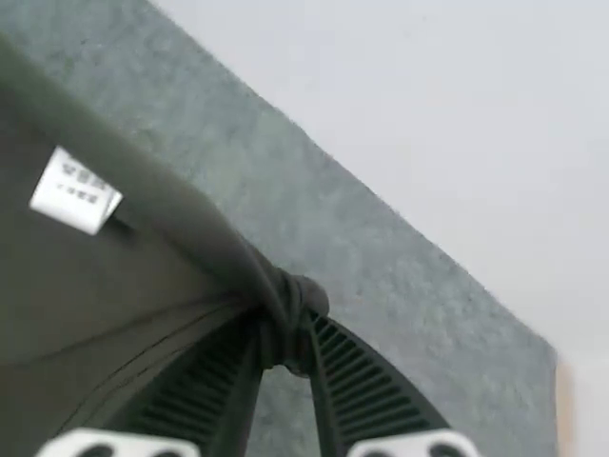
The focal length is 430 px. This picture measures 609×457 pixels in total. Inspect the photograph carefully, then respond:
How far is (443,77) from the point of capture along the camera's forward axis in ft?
0.944

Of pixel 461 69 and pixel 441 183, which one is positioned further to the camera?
pixel 441 183

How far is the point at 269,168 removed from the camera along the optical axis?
32.1cm

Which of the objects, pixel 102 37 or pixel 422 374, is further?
pixel 422 374

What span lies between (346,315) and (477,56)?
0.197 metres

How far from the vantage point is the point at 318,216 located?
1.104ft

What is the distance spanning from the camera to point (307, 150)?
1.155 feet

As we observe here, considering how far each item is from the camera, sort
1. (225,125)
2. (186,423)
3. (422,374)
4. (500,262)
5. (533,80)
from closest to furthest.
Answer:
(186,423) → (533,80) → (225,125) → (422,374) → (500,262)

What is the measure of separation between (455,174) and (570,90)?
0.099 m

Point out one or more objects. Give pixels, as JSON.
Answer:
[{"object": "white label", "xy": [76, 190]}]

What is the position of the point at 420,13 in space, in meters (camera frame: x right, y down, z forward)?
(0.065, -0.132, 0.264)

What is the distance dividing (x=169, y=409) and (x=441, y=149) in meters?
0.293

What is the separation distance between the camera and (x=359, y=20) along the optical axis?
0.279m

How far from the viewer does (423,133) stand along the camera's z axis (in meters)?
0.325

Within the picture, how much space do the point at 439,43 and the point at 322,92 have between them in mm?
93

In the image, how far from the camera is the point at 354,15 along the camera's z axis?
0.278m

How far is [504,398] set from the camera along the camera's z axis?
0.391 meters

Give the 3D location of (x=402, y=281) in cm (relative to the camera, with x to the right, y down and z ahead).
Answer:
(7.8, 4.6, 37.3)
